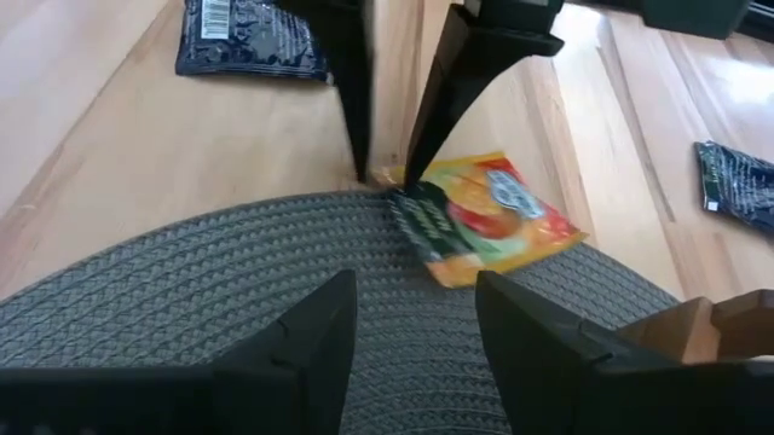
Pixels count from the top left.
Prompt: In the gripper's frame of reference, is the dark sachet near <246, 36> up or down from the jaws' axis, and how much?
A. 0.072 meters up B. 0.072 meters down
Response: A.

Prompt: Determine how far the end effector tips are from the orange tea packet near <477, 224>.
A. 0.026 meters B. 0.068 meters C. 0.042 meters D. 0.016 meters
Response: B.

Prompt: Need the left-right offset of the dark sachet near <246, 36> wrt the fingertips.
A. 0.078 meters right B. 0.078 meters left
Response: B.

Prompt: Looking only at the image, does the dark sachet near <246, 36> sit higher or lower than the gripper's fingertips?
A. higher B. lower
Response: A.

